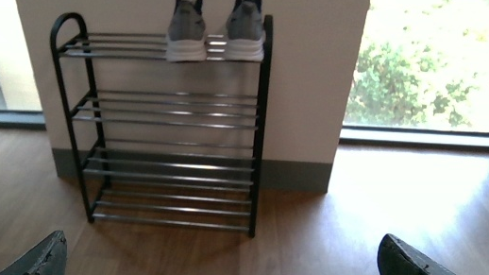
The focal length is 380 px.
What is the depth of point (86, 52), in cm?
99.8
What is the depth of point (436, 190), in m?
1.206
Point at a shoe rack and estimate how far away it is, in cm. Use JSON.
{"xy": [186, 180], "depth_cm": 123.3}
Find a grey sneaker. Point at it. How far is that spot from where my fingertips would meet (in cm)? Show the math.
Where the fingertips would meet: at (221, 244), depth ≈ 10.0 cm
Grey sneaker: at (186, 46), depth ≈ 77.2 cm
Ahead = object depth - fingertip depth = 77.2 - 10.0 = 67.2 cm
Right of the fingertips ≈ -1.9 cm
Down from the fingertips ≈ -25.4 cm
Total distance = √(ahead² + right² + down²) = √(67.2² + (-1.9)² + (-25.4)²) = 71.9 cm
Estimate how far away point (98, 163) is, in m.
1.267
